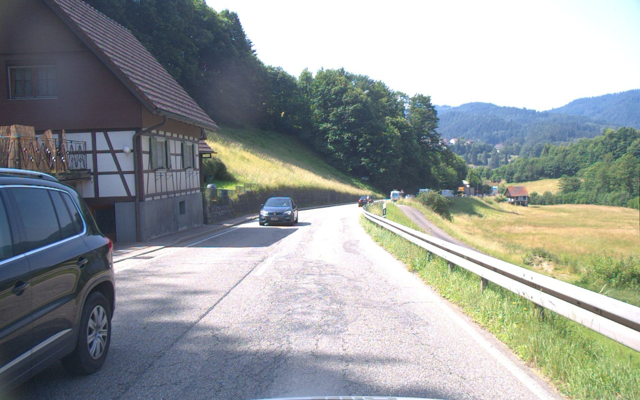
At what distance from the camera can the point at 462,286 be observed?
8.55m

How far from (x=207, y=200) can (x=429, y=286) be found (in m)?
19.2

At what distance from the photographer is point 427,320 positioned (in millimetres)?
6801

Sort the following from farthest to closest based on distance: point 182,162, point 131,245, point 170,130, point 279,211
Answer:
point 279,211, point 182,162, point 170,130, point 131,245

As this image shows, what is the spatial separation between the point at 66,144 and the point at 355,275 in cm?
1031

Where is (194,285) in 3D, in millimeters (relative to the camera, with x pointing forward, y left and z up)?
(9104, 2210, -1428)

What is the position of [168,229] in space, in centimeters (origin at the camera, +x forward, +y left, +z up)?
(1966, 572, -113)

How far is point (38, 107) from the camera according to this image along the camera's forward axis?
17105 mm

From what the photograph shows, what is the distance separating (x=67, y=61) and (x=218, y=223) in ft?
42.9

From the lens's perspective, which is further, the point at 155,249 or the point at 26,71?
the point at 26,71

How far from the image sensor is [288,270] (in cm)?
1129

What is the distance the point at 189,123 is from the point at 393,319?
51.9 feet

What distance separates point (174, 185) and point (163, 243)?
167 inches

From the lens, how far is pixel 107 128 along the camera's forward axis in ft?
56.2

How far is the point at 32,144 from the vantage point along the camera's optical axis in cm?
1413

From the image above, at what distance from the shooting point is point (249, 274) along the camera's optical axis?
10414mm

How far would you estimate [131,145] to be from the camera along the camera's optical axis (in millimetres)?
17266

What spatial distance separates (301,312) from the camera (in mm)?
7192

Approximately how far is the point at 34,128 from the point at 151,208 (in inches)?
170

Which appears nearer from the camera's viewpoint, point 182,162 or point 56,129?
point 56,129

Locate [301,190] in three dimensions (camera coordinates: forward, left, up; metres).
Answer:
(63.65, 2.79, 0.66)

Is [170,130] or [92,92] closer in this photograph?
[92,92]

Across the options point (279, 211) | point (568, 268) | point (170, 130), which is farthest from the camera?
point (568, 268)
